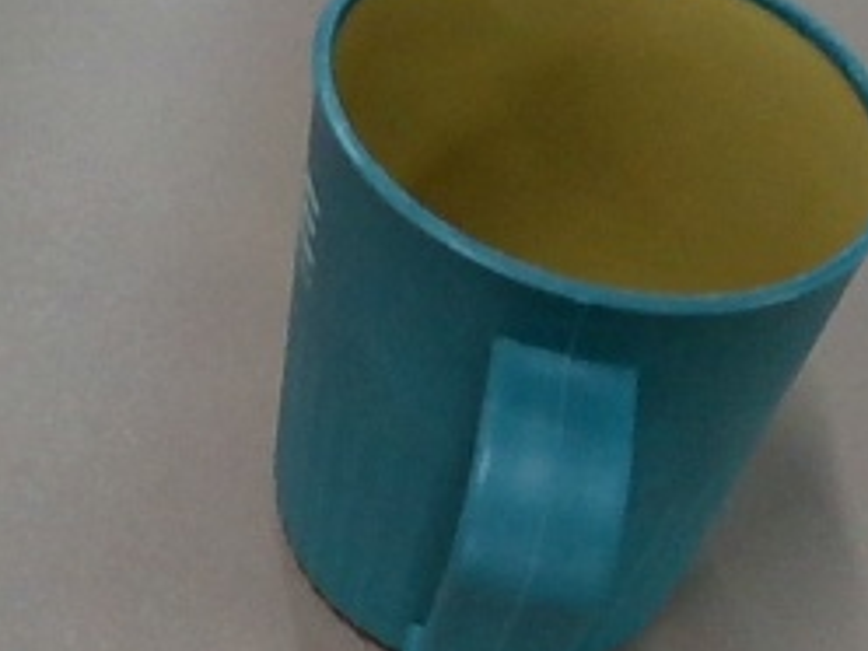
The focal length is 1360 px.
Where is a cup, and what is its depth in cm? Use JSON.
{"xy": [600, 197], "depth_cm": 23.3}
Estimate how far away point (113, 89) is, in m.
0.31
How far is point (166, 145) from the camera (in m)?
0.30
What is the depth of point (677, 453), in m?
0.17
